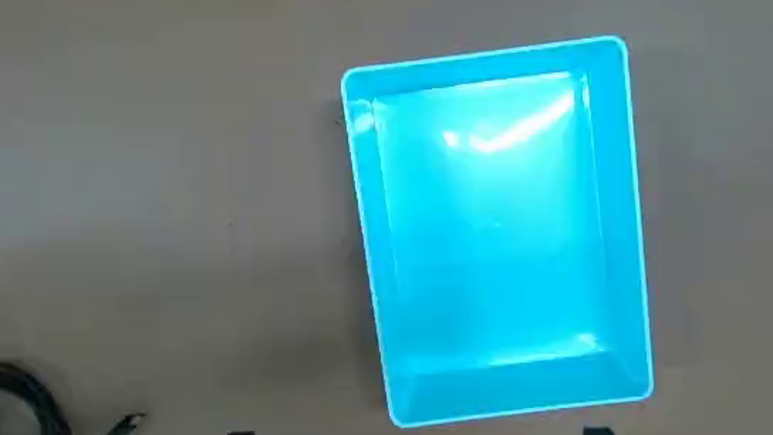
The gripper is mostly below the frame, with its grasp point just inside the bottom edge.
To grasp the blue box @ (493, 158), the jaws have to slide right.
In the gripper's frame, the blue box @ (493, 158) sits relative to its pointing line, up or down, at 3.5 in up.
